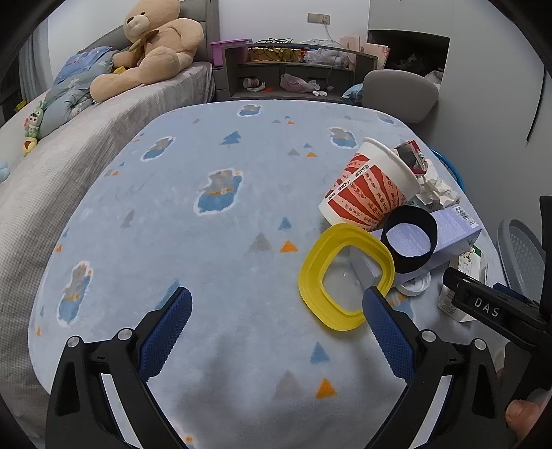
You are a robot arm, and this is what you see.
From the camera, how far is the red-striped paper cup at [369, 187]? 0.153m
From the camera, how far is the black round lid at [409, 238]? 0.149m
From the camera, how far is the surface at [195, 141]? 0.335m
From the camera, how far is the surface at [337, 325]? 0.139m
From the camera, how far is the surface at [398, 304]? 0.162m
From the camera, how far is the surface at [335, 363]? 0.135m
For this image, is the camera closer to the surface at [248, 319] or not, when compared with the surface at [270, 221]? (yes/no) Yes
